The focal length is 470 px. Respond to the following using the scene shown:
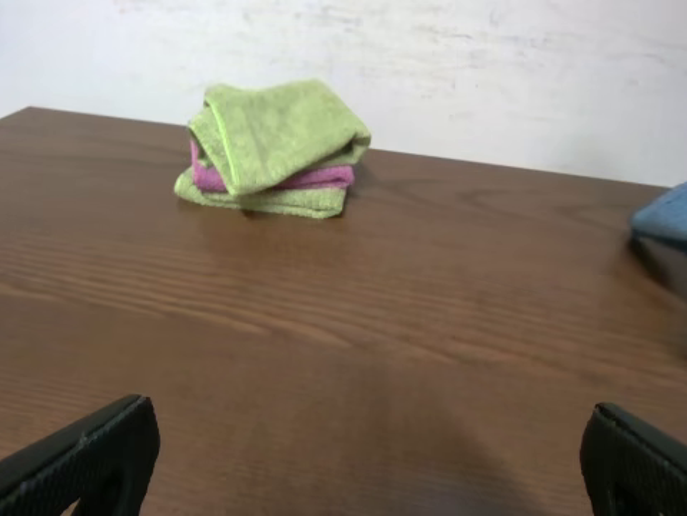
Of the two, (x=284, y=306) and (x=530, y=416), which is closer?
(x=530, y=416)

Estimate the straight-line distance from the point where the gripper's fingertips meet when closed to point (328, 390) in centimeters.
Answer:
21.1

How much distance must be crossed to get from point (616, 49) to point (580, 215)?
212 mm

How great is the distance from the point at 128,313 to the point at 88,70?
1.569 ft

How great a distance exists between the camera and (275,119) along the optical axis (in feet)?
1.490

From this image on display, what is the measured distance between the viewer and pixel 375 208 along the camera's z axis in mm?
495

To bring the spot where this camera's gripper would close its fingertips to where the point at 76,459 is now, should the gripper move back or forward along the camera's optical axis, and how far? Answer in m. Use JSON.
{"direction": "back", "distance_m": 0.022}

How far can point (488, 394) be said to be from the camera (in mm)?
301

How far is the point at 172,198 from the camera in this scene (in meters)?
0.492

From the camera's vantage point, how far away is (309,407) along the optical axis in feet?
0.948

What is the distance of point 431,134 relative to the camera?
0.628 meters

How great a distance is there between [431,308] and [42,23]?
65.1 centimetres

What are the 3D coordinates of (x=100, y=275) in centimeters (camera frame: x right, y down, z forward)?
(-19.5, 1.5, 38.4)

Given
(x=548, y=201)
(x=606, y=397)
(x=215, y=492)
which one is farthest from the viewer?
(x=548, y=201)

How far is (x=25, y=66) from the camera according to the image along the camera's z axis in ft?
2.217

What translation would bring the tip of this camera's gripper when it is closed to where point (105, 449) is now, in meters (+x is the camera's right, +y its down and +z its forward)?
(-0.044, -0.002, -0.015)

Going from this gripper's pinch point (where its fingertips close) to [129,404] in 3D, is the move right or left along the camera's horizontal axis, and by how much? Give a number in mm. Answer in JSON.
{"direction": "left", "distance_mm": 44}

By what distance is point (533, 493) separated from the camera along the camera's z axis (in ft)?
0.813

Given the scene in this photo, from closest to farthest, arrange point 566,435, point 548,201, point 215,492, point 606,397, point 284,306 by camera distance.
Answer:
point 215,492, point 566,435, point 606,397, point 284,306, point 548,201

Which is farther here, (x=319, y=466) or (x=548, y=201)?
(x=548, y=201)

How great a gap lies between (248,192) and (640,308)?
1.162 feet

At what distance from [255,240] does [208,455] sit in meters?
0.216

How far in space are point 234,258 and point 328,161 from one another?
0.137 meters

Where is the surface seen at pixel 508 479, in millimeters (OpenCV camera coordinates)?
(93, 124, 254)

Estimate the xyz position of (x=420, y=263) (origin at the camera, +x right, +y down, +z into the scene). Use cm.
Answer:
(7.0, 0.5, 41.8)

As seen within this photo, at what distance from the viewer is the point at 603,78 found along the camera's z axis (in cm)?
55.3

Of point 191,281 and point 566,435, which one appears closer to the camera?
point 566,435
